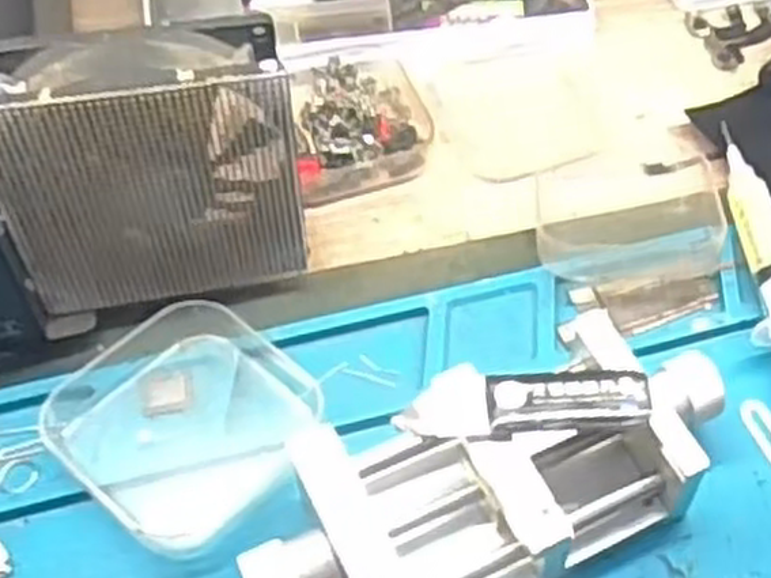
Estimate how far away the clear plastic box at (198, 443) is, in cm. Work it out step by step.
Endpoints: (98, 504), (269, 340)
True size ≈ 6.7 cm
Apparent size = √((269 - 98)² + (504 - 340)²) = 237 px
Focal length ≈ 1010 px
Depth = focal length · true size / apparent size = 1010 · 6.7 / 237 = 28.6 cm
